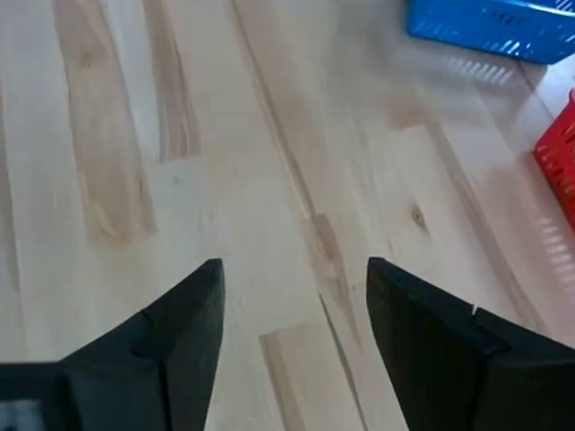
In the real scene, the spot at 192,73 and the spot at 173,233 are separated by 13 centimetres, point to point.
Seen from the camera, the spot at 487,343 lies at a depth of 6 centimetres.
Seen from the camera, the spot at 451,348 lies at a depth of 7 centimetres.
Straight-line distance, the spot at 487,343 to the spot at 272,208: 21 centimetres.
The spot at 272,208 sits 27 centimetres from the camera.
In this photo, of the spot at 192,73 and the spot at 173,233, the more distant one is the spot at 192,73.
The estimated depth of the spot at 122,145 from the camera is 27 centimetres.
